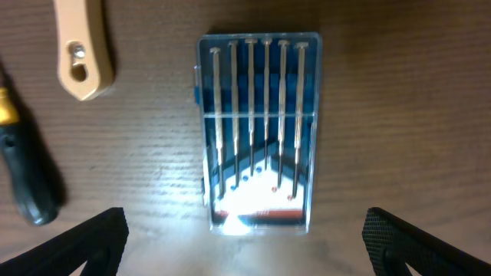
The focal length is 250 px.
Is the target, the yellow-and-black screwdriver handle, left or right of where the fingers are?
Answer:
left
In gripper-forward terms, how far away is the blue drill-bit case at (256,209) from the tips (cm)? Roughly is fine.
Answer:
7
How far from the camera would you say the yellow-and-black screwdriver handle is (cm)? Roughly is fine.
Answer:
17
